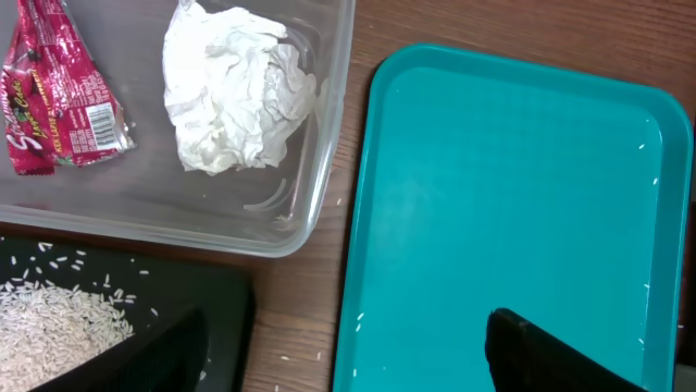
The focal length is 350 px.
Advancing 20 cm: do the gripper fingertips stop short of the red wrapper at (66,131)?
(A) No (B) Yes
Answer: A
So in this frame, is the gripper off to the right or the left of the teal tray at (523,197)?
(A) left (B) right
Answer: A
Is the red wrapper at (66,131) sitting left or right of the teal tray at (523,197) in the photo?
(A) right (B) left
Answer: B
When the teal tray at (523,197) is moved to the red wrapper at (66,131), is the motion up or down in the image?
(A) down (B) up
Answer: B
